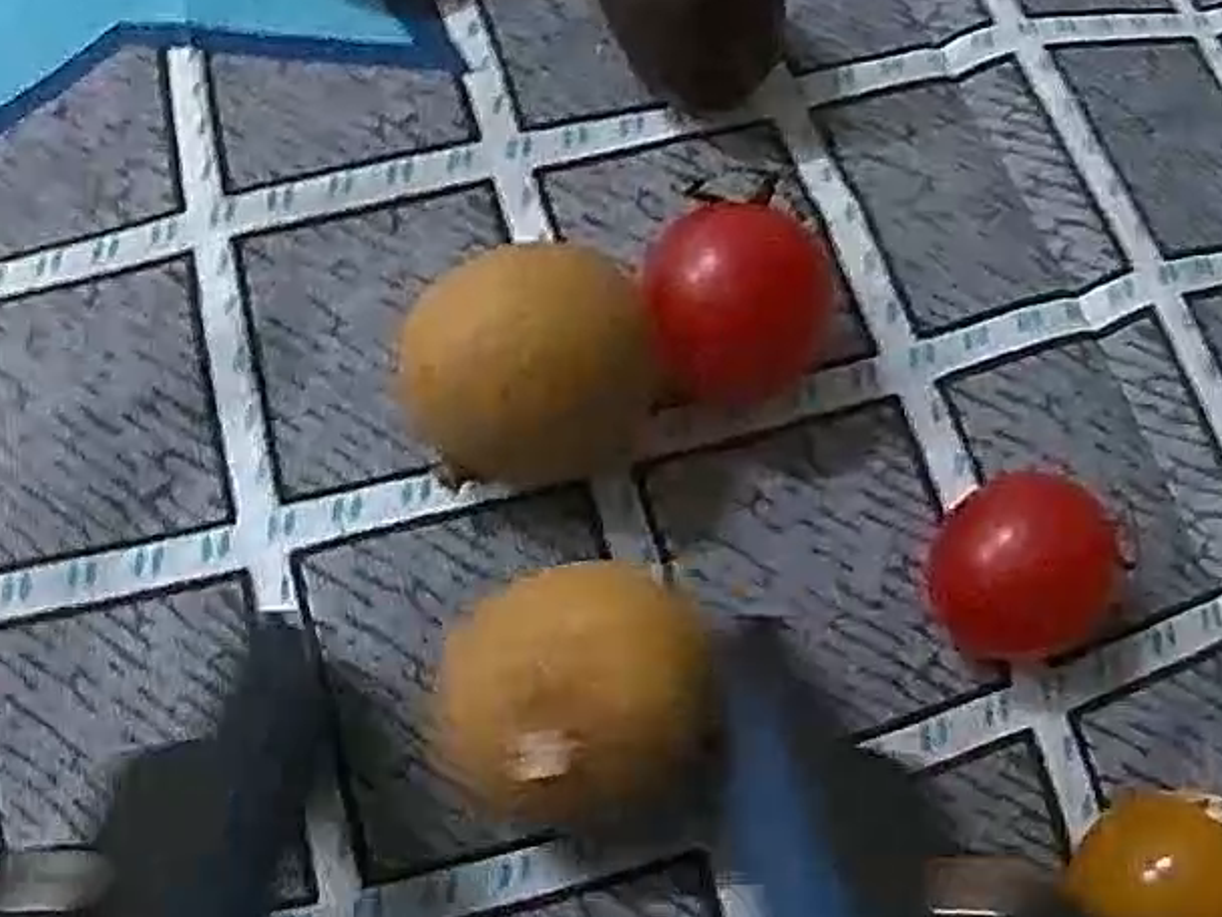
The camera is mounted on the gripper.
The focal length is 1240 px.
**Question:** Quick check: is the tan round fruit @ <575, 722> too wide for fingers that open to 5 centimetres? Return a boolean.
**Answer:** false

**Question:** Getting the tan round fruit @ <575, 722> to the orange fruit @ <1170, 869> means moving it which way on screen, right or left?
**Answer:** right

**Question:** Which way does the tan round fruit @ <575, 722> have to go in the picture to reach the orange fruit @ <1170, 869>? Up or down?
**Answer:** down

